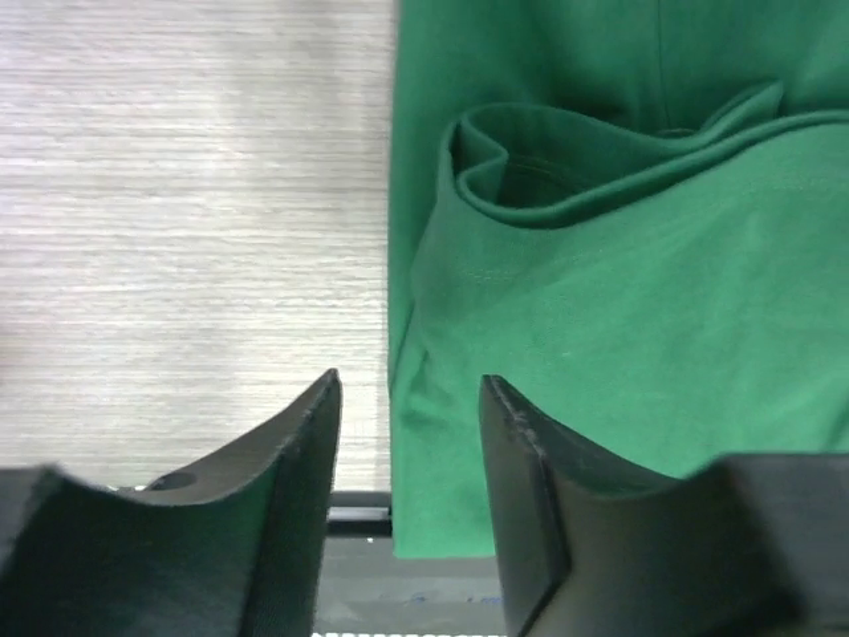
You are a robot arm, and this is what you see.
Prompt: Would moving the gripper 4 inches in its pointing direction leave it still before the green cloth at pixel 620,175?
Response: nope

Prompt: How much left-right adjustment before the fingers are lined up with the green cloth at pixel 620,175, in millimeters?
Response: 66 right

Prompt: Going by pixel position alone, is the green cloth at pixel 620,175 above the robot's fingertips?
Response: yep

